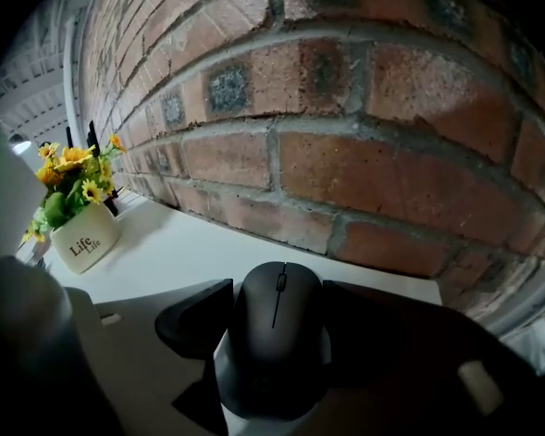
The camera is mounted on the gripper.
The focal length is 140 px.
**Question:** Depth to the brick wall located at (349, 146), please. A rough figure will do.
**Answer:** I'd say 7 centimeters.

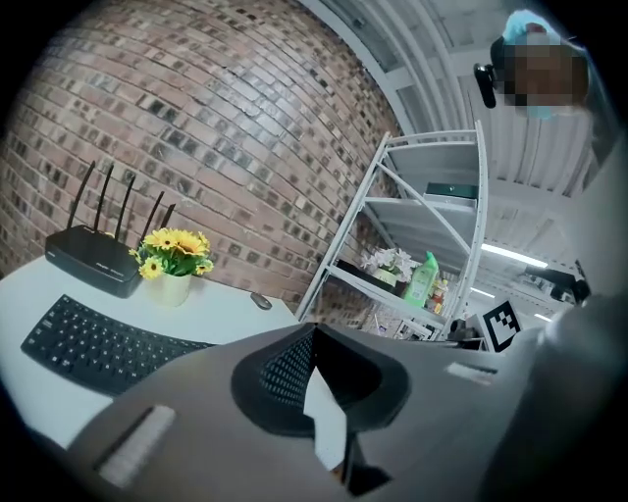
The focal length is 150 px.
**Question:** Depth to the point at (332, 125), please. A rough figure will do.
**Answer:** I'd say 61 centimeters.

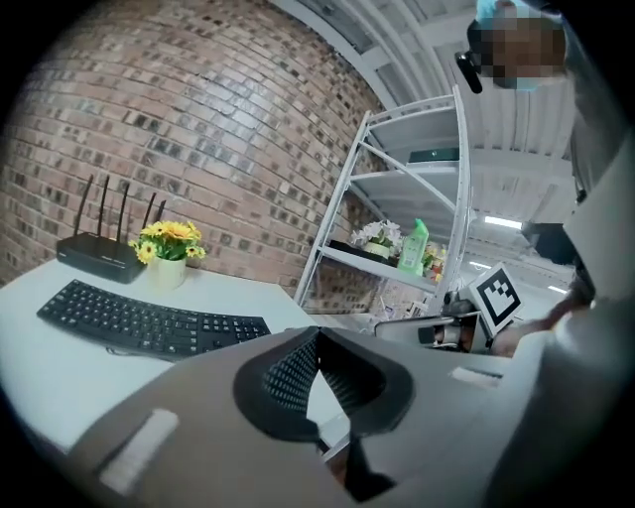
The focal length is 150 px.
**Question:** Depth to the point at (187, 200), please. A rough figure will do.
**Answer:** I'd say 43 centimeters.

